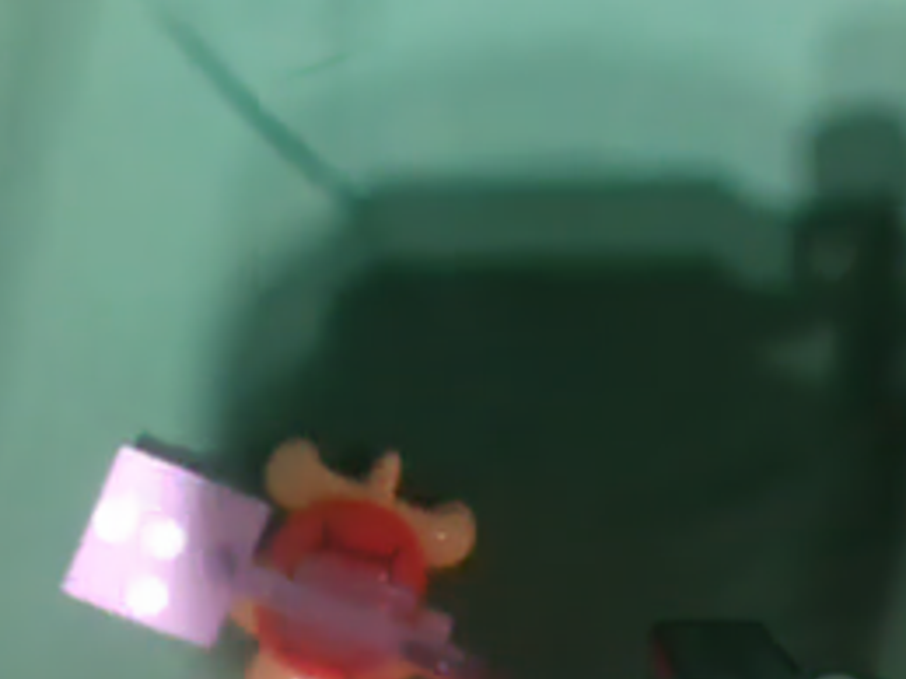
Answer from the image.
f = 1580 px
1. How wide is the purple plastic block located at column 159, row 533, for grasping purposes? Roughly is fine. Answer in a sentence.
The span of the purple plastic block located at column 159, row 533 from edge to edge is 4 cm.
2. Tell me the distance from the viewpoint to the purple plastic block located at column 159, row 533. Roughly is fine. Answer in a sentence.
The distance from the camera to the purple plastic block located at column 159, row 533 is 42 cm.
